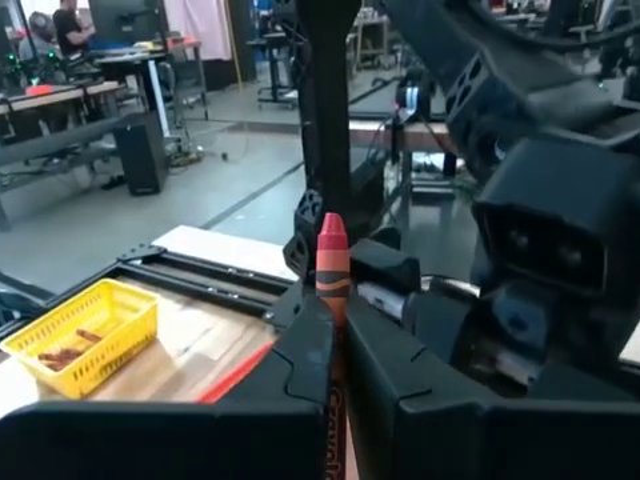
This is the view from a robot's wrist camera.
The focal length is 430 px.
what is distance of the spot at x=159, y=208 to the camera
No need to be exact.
125 inches
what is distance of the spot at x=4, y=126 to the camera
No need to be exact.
115 inches
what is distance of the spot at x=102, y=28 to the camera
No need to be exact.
143 inches
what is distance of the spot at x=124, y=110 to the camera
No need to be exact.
144 inches
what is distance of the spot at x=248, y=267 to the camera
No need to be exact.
27 inches
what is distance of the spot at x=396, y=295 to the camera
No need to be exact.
9 inches
